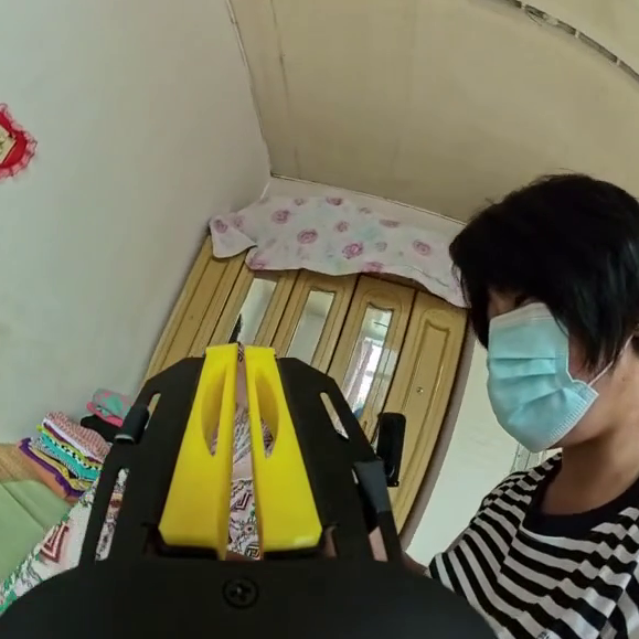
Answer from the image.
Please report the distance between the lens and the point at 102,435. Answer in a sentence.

Measured from the camera, the point at 102,435 is 99.2 cm away.

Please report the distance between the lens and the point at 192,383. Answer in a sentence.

Measured from the camera, the point at 192,383 is 9.2 cm away.

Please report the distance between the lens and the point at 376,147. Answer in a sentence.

Measured from the camera, the point at 376,147 is 199.7 cm away.

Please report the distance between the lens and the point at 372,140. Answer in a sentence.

Measured from the camera, the point at 372,140 is 195.1 cm away.

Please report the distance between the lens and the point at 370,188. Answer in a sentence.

Measured from the camera, the point at 370,188 is 238.5 cm away.

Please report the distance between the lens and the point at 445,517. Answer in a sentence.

Measured from the camera, the point at 445,517 is 138.3 cm away.

